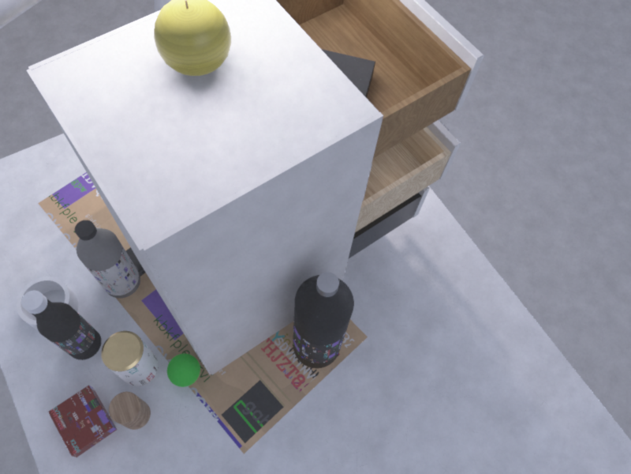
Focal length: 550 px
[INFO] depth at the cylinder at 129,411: 34.6 inches
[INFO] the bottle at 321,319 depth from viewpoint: 30.7 inches
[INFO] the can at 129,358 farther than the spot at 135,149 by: 12.1 inches
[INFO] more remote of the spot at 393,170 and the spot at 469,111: The spot at 469,111
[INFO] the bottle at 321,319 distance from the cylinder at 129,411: 14.1 inches
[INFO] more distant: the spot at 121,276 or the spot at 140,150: The spot at 121,276
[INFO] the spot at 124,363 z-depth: 34.2 inches
